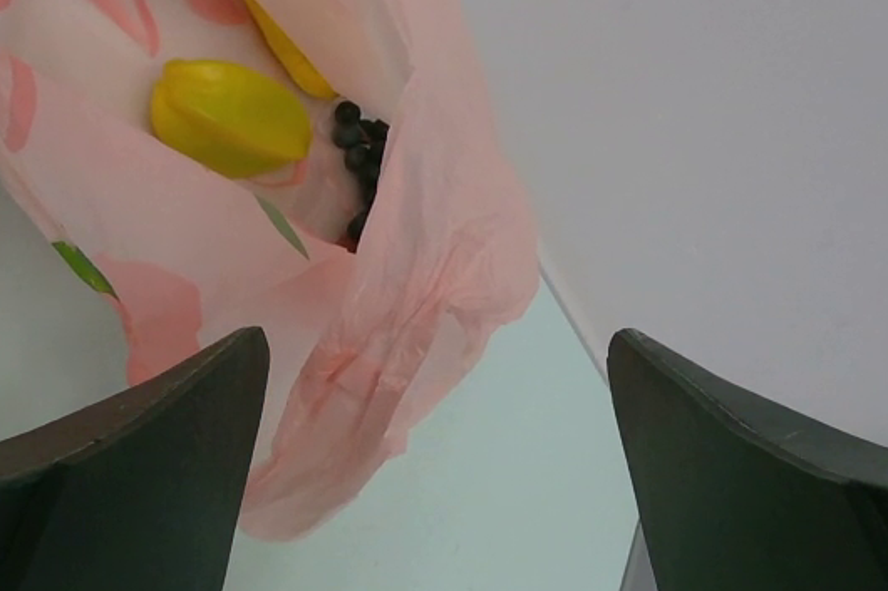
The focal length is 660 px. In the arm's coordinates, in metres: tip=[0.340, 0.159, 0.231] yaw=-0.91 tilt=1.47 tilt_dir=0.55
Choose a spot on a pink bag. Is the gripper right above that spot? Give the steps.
Pink bag: at (49, 4)
Going straight down, the gripper lands at: (330, 384)
Offset right in the image ≈ -0.079 m
Offset up in the image ≈ 0.223 m
Image right, in the arm's axes = (cos(yaw), sin(yaw)) = (cos(-0.91), sin(-0.91)) = (0.614, -0.790)
Image up, in the arm's axes = (-sin(yaw), cos(yaw)) = (0.790, 0.614)
Move = offset right × image right + offset up × image up = -0.079 × (0.614, -0.790) + 0.223 × (0.790, 0.614) = (0.128, 0.199) m
Goal = tip + move = (0.340, 0.159) + (0.128, 0.199) = (0.468, 0.358) m
Length of the move = √(0.128² + 0.199²) = 0.237 m
Lined up (within 0.02 m)? 0.237 ≥ 0.02, so no
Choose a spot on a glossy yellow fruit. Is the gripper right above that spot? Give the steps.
Glossy yellow fruit: at (220, 113)
Going straight down, the gripper lands at: (330, 384)
Offset right in the image ≈ 0.004 m
Offset up in the image ≈ 0.178 m
Image right, in the arm's axes = (cos(yaw), sin(yaw)) = (cos(-0.91), sin(-0.91)) = (0.614, -0.790)
Image up, in the arm's axes = (-sin(yaw), cos(yaw)) = (0.790, 0.614)
Move = offset right × image right + offset up × image up = 0.004 × (0.614, -0.790) + 0.178 × (0.790, 0.614) = (0.143, 0.106) m
Goal = tip + move = (0.340, 0.159) + (0.143, 0.106) = (0.483, 0.265) m
Length of the move = √(0.143² + 0.106²) = 0.178 m
Lined up (within 0.02 m)? 0.178 ≥ 0.02, so no
